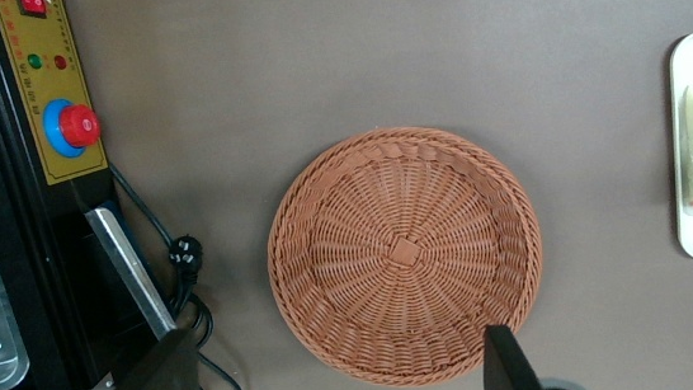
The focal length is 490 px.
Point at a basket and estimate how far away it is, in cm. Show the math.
Location: (405, 243)
Edges: (310, 349), (498, 161)
Apparent size = √((498 - 310)² + (349 - 161)²) = 266 px
Actual size ≈ 29.0 cm
Distance from the camera = focal length × actual size / apparent size = 490 × 29.0 / 266 = 53.4 cm
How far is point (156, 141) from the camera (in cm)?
55.2
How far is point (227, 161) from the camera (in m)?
0.558
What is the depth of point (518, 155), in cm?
56.3
